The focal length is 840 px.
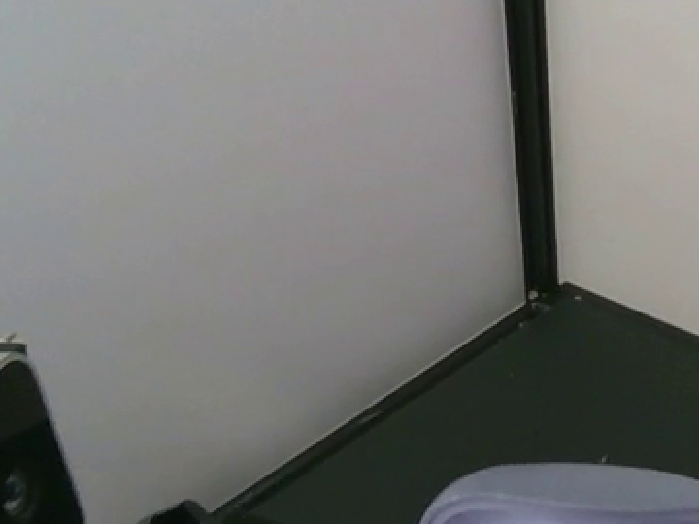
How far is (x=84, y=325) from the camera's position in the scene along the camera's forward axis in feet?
2.15

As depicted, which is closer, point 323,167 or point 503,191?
point 323,167

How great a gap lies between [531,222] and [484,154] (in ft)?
0.35

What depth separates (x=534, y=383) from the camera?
78.4cm

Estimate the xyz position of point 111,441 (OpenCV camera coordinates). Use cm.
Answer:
(-18.3, 14.2, 69.7)

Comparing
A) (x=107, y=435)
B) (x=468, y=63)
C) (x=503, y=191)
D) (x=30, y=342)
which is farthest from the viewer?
(x=503, y=191)

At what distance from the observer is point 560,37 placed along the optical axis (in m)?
0.81

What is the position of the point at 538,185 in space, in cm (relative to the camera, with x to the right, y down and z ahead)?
(20.6, -8.3, 89.6)

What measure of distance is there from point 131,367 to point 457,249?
0.35 meters

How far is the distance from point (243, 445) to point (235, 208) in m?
0.22

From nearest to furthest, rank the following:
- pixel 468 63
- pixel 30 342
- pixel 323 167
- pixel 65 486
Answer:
1. pixel 65 486
2. pixel 30 342
3. pixel 323 167
4. pixel 468 63

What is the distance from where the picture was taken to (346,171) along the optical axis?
76.3 cm

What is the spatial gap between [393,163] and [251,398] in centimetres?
24.9

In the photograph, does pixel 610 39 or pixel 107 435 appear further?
pixel 610 39

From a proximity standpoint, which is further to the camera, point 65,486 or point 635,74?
point 635,74

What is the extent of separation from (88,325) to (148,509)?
0.588ft

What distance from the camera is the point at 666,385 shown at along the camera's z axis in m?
0.74

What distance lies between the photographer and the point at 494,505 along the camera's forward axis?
5.80 inches

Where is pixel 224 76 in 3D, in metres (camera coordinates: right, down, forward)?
(-0.090, -0.139, 0.668)

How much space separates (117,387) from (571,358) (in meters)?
0.41

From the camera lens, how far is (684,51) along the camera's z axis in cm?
69.7

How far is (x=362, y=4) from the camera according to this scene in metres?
0.72

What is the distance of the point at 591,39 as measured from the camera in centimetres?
77.6
